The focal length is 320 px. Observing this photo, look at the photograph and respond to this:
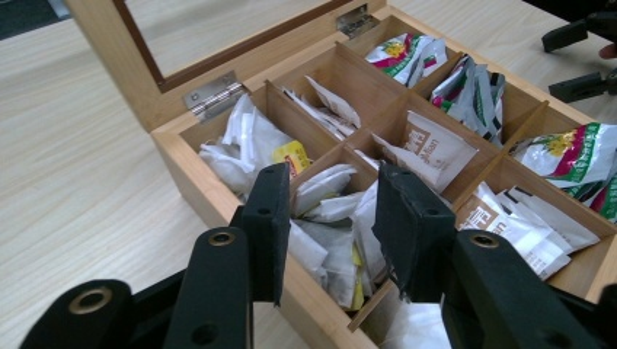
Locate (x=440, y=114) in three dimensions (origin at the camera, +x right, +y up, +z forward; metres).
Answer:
(0.085, 0.039, 0.202)

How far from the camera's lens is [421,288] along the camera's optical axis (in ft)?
0.262

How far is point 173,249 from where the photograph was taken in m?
0.222

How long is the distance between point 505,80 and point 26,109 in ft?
1.321

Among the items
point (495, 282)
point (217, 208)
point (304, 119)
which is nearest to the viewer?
point (495, 282)

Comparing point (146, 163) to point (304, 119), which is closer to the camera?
point (304, 119)

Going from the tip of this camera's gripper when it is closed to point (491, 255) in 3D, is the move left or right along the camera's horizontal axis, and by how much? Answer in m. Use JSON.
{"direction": "right", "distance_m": 0.028}

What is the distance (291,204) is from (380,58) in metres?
0.154

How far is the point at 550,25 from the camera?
1.366ft

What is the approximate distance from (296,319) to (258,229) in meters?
0.116

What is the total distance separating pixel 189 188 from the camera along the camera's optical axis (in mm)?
189

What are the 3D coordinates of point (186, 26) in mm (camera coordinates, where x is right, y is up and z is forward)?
(-141, 172, 364)

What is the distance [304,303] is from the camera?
0.453 feet

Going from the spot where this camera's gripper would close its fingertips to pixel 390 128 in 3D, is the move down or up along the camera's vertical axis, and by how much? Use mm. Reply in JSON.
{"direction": "up", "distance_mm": 39}

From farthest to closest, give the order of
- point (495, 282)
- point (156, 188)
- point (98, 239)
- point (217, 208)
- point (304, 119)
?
1. point (156, 188)
2. point (98, 239)
3. point (304, 119)
4. point (217, 208)
5. point (495, 282)

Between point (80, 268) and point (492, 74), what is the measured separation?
0.322m

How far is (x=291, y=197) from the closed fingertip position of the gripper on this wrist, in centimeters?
6.4

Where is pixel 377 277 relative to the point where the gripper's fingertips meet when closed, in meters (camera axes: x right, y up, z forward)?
(0.026, -0.046, 0.051)

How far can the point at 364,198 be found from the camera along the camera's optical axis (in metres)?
0.149

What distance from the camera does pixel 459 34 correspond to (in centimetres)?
39.1

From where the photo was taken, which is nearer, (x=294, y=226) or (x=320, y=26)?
(x=294, y=226)

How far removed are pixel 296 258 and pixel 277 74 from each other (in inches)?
5.05

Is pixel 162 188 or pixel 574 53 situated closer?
pixel 162 188

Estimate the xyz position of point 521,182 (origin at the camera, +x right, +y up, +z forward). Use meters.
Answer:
(0.128, -0.005, 0.189)

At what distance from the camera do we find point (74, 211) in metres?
0.233

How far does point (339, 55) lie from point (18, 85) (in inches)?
12.01

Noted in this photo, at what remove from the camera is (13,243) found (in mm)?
217
